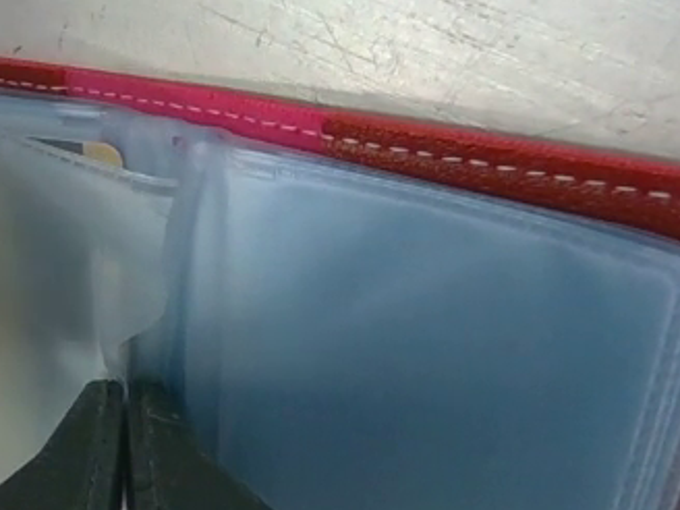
camera-to-spot at column 492, row 326 distance	11.4 centimeters.
depth of the spot at column 662, row 171	10.3 centimeters.
the spot at column 370, row 314 depth	12.0 centimeters.
viewer distance to the spot at column 577, row 378	11.2 centimeters.
distance camera to the spot at column 212, row 488	9.3 centimeters.
the spot at column 376, row 417 depth value	12.5 centimeters.
